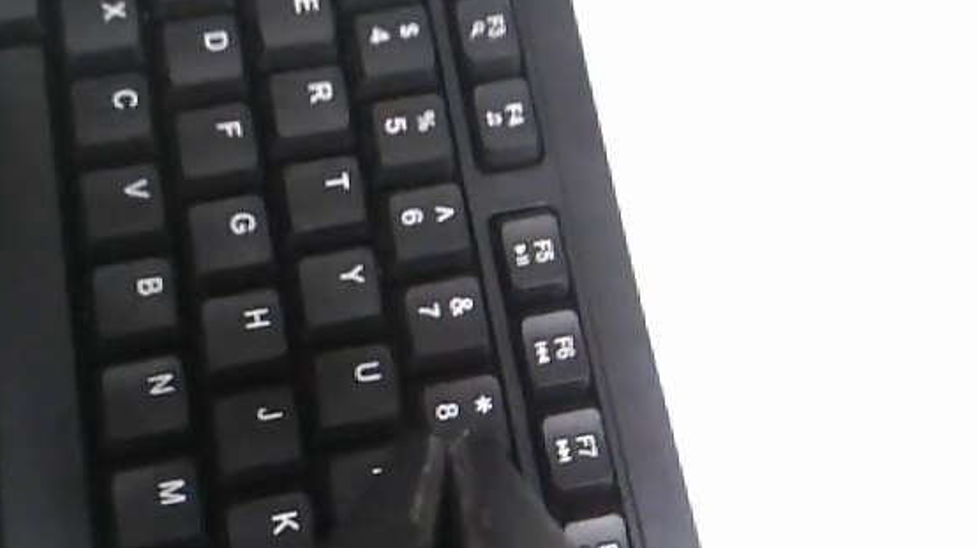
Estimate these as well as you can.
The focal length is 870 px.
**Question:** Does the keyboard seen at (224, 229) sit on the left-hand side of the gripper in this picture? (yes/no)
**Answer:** Yes.

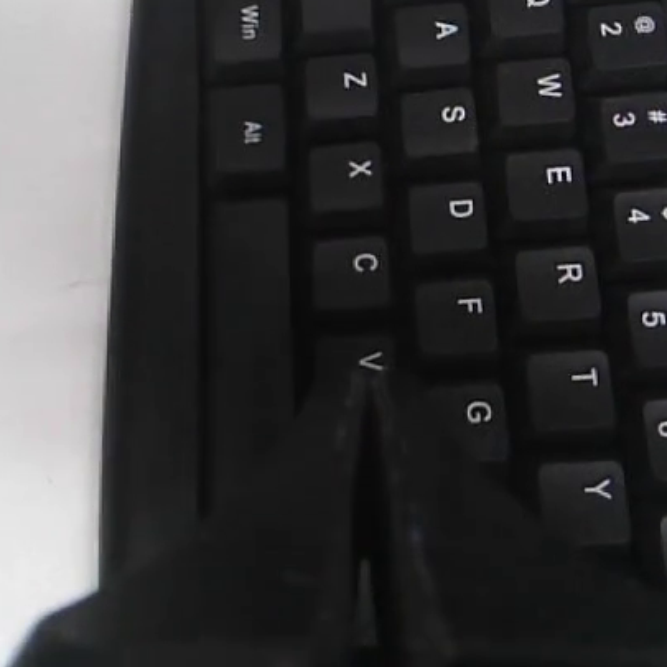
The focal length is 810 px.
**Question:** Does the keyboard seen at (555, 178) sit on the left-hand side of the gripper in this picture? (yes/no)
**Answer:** No.

